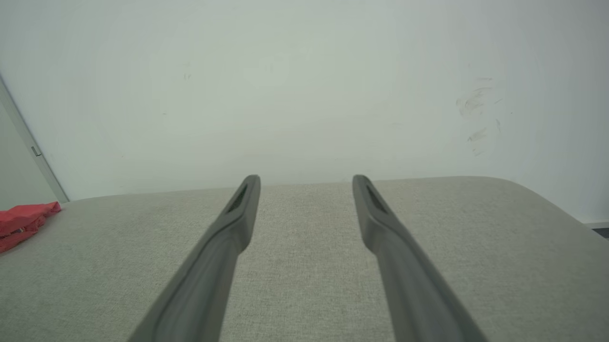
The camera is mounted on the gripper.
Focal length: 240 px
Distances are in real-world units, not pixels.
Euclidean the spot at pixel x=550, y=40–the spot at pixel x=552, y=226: 18.5 in
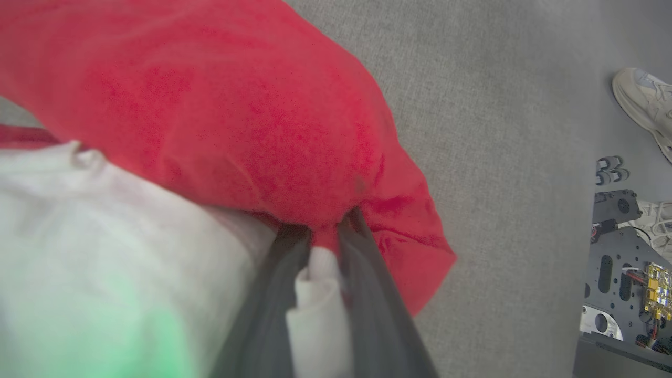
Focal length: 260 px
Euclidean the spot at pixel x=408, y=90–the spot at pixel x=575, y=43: 6.5 in
